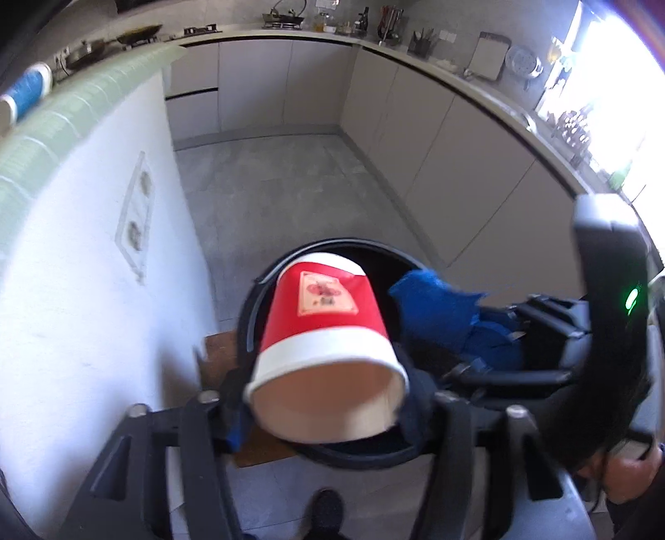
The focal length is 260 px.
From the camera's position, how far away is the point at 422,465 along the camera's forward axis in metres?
0.726

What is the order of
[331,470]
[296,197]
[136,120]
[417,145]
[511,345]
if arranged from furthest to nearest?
[296,197]
[417,145]
[331,470]
[136,120]
[511,345]

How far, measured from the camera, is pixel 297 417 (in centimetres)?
9.0

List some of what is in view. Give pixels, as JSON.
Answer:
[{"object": "bright window", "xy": [615, 104]}]

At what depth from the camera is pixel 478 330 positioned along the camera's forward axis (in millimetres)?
137

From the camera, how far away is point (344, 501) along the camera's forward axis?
627 mm

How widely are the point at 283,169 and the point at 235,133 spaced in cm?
51.6

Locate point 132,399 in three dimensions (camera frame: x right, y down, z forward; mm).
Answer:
(-168, 102, 158)

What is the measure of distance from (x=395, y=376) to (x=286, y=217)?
3.879 ft

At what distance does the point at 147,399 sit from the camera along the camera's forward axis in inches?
7.32

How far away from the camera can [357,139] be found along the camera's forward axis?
4.889ft

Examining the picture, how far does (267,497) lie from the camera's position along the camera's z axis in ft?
1.955

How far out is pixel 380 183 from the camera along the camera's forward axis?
141.8 centimetres

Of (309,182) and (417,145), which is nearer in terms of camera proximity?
(417,145)

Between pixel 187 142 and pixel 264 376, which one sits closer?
pixel 264 376

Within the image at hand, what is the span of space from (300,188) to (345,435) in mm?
1365

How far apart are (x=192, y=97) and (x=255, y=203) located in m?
0.871

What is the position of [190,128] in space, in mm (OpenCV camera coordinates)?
(-883, -1019, 1265)
